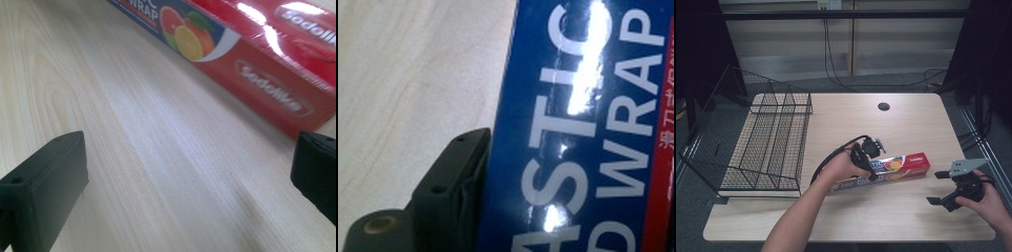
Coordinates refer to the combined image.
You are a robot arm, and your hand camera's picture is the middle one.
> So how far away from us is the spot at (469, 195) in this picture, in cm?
The camera is 7.9cm from the spot at (469, 195).
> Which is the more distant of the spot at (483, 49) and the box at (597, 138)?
The spot at (483, 49) is the more distant one.
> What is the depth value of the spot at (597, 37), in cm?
Around 7.9cm.
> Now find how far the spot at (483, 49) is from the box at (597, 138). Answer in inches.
Close to 2.9in.
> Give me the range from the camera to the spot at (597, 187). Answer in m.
The depth is 0.076m.
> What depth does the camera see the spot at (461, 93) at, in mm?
Close to 136mm.
